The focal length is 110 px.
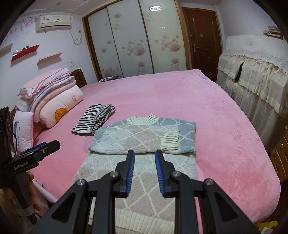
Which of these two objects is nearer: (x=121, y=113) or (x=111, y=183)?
(x=111, y=183)

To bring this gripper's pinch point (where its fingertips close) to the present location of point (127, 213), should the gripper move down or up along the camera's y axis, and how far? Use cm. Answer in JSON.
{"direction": "down", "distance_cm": 21.2}

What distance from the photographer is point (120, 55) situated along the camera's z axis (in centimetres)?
203.9

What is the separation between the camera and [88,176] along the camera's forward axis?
348 millimetres

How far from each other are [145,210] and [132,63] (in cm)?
244.6

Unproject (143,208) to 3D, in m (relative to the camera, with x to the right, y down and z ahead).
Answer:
(-0.004, 0.233, 0.234)

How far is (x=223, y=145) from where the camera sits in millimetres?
336

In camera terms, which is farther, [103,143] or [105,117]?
[105,117]

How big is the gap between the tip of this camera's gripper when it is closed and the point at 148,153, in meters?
0.28

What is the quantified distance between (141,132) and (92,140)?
247 mm

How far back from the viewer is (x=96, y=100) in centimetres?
104.8

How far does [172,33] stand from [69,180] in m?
2.47

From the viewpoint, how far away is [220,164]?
28.8cm

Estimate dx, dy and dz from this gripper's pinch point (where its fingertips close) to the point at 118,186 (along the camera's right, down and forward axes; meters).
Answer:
(-0.019, 0.007, -0.063)

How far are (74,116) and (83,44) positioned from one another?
2125mm

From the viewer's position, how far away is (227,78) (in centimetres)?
114.4

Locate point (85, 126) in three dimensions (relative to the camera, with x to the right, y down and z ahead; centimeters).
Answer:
(-36.6, 2.0, 61.5)

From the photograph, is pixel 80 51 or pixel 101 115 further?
pixel 80 51

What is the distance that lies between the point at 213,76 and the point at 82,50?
337.0 cm

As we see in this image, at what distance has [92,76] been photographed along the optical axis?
2264 millimetres

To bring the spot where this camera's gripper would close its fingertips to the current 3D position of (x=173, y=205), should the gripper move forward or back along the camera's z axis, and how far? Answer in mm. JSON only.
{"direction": "forward", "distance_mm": 101}

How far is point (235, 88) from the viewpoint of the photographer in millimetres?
971

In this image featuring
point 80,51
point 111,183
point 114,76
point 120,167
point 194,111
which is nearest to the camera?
point 111,183

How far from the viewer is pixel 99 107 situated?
787 millimetres

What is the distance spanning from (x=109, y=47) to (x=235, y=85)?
2.49 m

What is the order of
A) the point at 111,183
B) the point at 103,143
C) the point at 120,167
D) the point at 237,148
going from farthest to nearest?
the point at 103,143, the point at 237,148, the point at 120,167, the point at 111,183

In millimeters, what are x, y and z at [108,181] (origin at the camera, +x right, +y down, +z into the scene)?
(-25, 41, 67)
